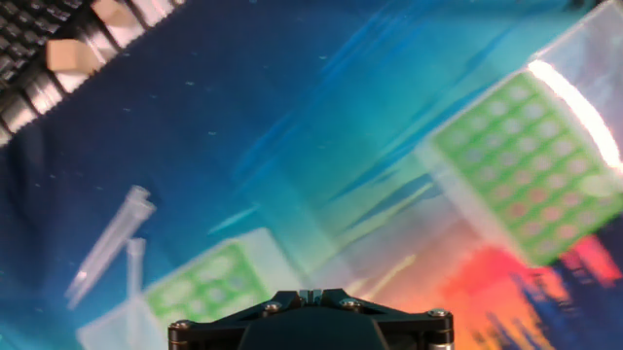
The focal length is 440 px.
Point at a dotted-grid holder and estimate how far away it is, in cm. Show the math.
Position in the image: (215, 288)
Edge pixels: (157, 316), (253, 268)
Apparent span = sqrt((253 - 157)**2 + (316 - 268)**2) = 107 px
Actual span ~ 11.9 cm
Depth = focal length * actual span / apparent span = 440 * 11.9 / 107 = 48.9 cm
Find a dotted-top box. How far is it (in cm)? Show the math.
Position in the image: (511, 145)
Edge pixels: (479, 103), (583, 235)
Apparent span = sqrt((583 - 479)**2 + (235 - 103)**2) = 168 px
Actual span ~ 11.9 cm
Depth = focal length * actual span / apparent span = 440 * 11.9 / 168 = 31.2 cm
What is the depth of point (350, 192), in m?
0.460
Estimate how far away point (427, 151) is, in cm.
45.2
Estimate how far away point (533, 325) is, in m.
0.449
